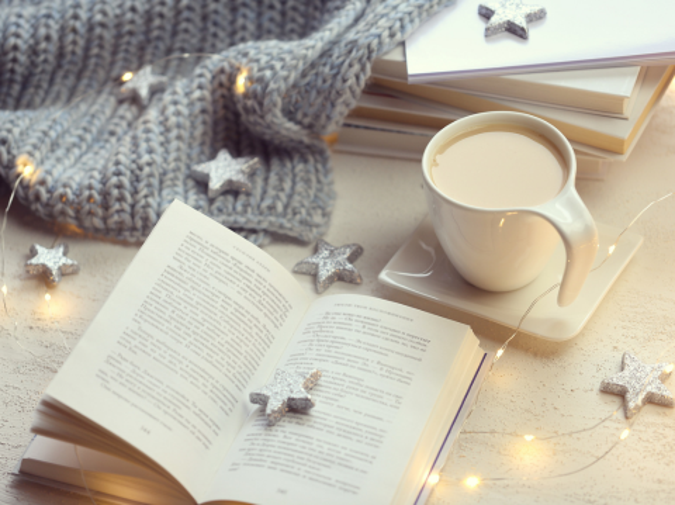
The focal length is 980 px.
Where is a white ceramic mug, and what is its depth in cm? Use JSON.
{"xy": [513, 227], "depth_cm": 55.9}
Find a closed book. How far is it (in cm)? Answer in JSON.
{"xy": [418, 142], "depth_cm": 71.7}
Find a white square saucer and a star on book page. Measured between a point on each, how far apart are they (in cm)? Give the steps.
White square saucer: at (508, 307), depth ≈ 61.9 cm
Star on book page: at (286, 394), depth ≈ 56.8 cm
Offset across the image ≈ 14.6 cm
Depth offset = 61.9 - 56.8 = 5.1 cm
Distance = √(offset across the image² + depth offset²) = √(14.6² + 5.1²) = 15.5 cm
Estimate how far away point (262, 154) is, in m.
0.727
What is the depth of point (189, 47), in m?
0.759
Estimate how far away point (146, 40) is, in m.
0.756
